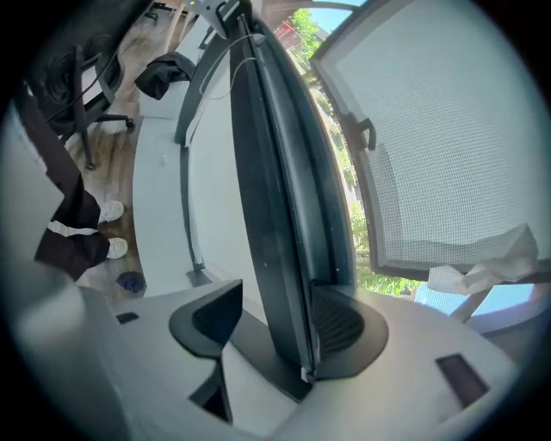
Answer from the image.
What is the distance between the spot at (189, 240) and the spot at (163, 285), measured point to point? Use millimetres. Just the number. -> 332
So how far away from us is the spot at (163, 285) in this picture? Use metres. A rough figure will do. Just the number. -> 0.59
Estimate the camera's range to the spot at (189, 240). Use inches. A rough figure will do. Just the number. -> 29
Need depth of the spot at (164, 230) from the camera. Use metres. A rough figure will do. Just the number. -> 0.64
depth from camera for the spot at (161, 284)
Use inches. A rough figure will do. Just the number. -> 23
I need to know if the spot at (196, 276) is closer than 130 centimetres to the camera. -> yes
